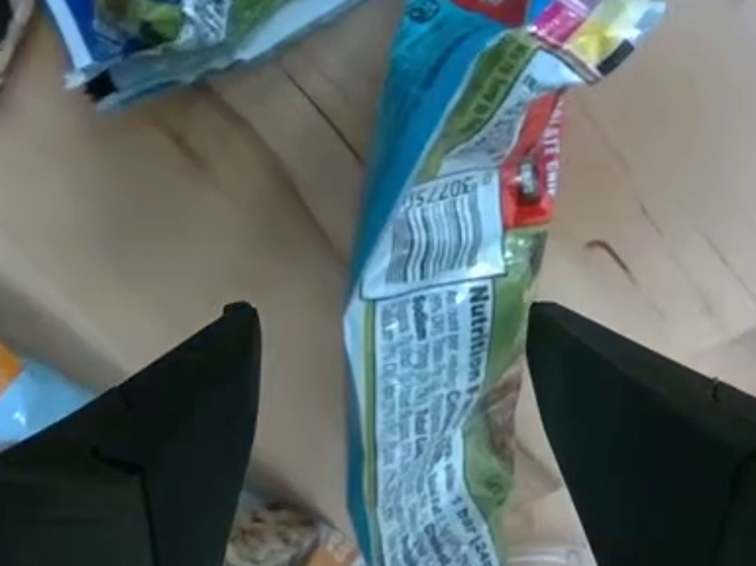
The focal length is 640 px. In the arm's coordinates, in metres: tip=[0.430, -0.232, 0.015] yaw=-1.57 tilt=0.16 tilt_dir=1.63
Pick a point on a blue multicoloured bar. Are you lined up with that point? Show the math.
Blue multicoloured bar: pixel (480, 252)
Going straight down, the gripper lands at: (409, 336)
Gap right in the image ≈ 0.010 m
Gap up in the image ≈ 0.018 m
Image right, in the arm's axes = (cos(yaw), sin(yaw)) = (cos(-1.57), sin(-1.57)) = (0.001, -1.000)
Image up, in the arm's axes = (-sin(yaw), cos(yaw)) = (1.000, 0.001)
Move = gap right × image right + gap up × image up = 0.010 × (0.001, -1.000) + 0.018 × (1.000, 0.001) = (0.018, -0.010) m
New position = tip + move = (0.430, -0.232) + (0.018, -0.010) = (0.448, -0.242) m
Length of the move = √(0.018² + (-0.010)²) = 0.021 m
Lined up (within 0.02 m)? 0.021 ≥ 0.02, so no
